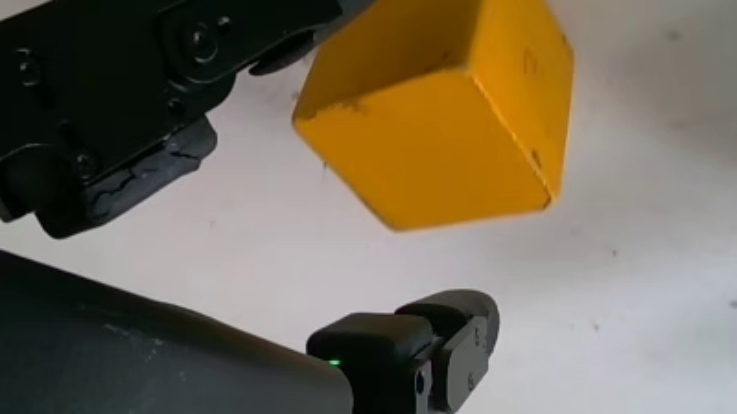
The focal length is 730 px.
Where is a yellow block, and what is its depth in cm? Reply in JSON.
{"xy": [433, 103], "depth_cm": 14.9}
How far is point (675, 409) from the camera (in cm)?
31.8
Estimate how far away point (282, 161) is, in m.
0.267
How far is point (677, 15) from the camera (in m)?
0.171
